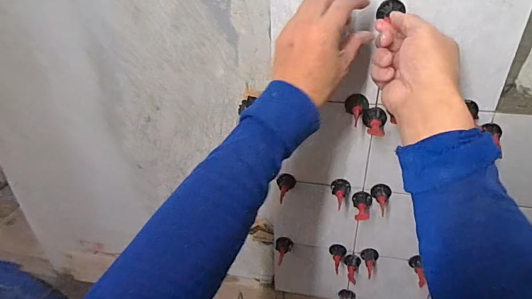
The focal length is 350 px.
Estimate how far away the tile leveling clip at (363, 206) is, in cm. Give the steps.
Edges: (361, 191), (361, 221)
Real size: about 4.8 cm
Size in the image = 221 - 191 = 30 px
Depth = focal length * real size / size in the image = 350 * 4.8 / 30 = 56.0 cm
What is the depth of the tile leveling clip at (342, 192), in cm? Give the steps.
Edges: (339, 178), (339, 210)
Real size: about 5.0 cm
Size in the image = 210 - 178 = 32 px
Depth = focal length * real size / size in the image = 350 * 5.0 / 32 = 54.7 cm
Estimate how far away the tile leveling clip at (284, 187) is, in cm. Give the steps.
Edges: (296, 179), (279, 202)
Real size: about 4.6 cm
Size in the image = sqrt((296 - 279)^2 + (202 - 179)^2) = 29 px
Depth = focal length * real size / size in the image = 350 * 4.6 / 29 = 55.5 cm
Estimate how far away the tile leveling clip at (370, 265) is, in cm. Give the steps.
Edges: (361, 250), (371, 277)
Real size: about 5.2 cm
Size in the image = sqrt((371 - 361)^2 + (277 - 250)^2) = 29 px
Depth = focal length * real size / size in the image = 350 * 5.2 / 29 = 62.8 cm
